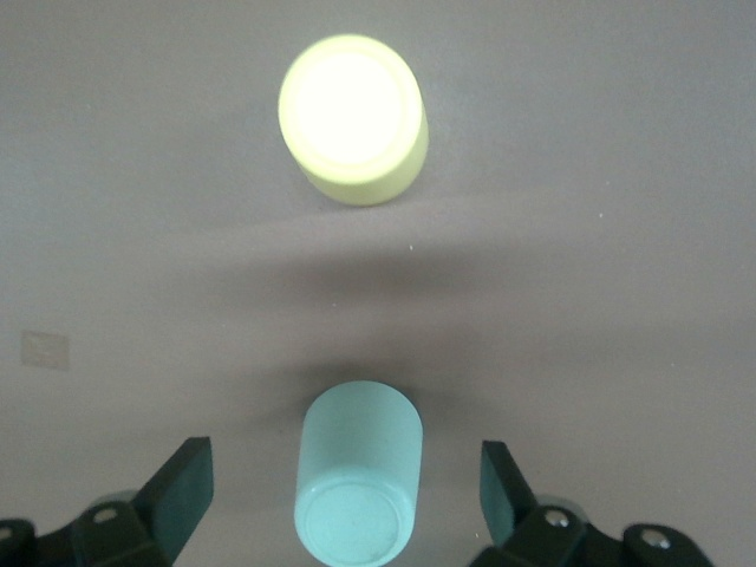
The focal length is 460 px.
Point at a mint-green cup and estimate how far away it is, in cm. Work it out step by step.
Position in the image: (360, 451)
Endpoints: (299, 469), (418, 480)
Apparent span = sqrt((418 - 299)**2 + (480 - 469)**2) = 120 px
Actual span ~ 5.9 cm
Depth = focal length * actual span / apparent span = 460 * 5.9 / 120 = 22.6 cm
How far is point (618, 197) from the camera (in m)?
0.26
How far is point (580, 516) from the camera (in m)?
0.11
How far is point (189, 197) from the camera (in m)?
0.26
